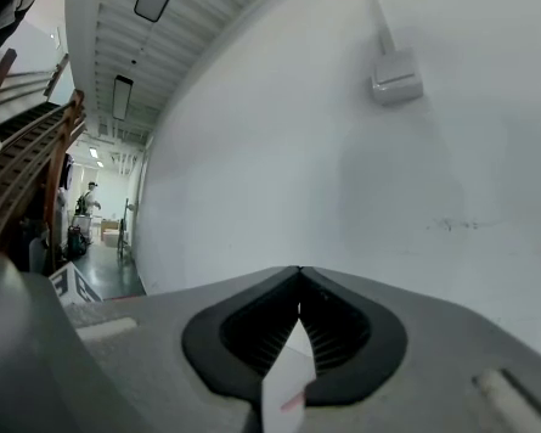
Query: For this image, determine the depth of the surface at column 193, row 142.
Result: 95.3 cm
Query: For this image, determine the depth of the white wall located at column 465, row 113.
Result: 15.4 cm
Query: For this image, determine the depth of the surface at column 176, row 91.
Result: 173.9 cm
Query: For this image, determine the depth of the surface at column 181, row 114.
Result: 129.6 cm
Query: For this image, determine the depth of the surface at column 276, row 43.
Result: 49.0 cm
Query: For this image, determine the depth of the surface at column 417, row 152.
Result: 22.1 cm
